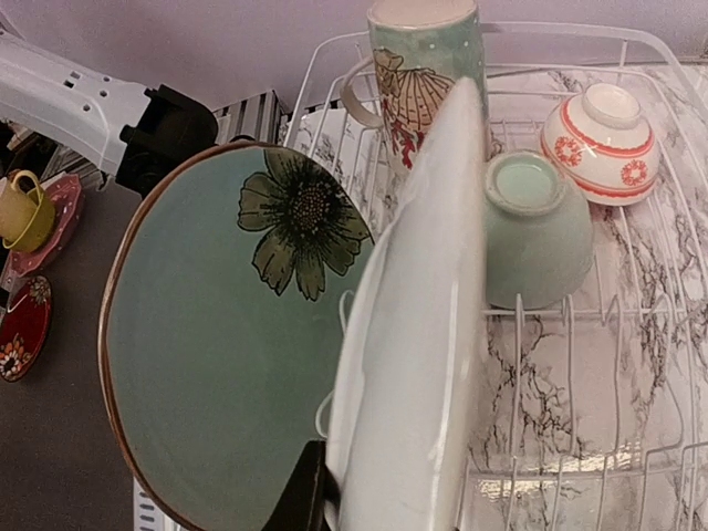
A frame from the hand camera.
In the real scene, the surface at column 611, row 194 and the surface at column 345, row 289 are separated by 21.3 cm, point to point.
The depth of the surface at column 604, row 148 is 22.7 cm.
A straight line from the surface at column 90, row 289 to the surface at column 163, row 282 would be 37.6 cm long.
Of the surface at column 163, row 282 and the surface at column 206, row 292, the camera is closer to the surface at column 163, row 282.
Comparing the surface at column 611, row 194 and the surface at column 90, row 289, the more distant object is the surface at column 90, row 289.
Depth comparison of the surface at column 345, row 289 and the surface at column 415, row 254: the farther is the surface at column 345, row 289.
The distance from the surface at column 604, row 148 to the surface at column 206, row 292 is 27.7 cm.
